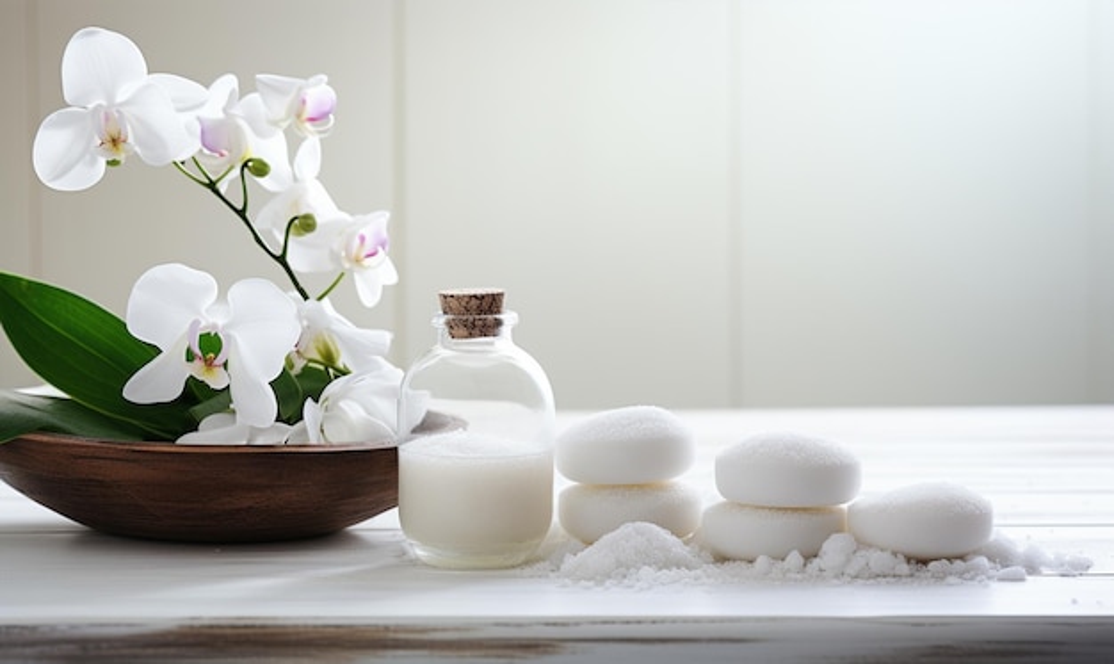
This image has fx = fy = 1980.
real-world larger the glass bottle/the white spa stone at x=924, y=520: glass bottle
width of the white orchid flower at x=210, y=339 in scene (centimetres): 7.8
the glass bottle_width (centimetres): 7.2
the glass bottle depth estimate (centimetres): 93.4
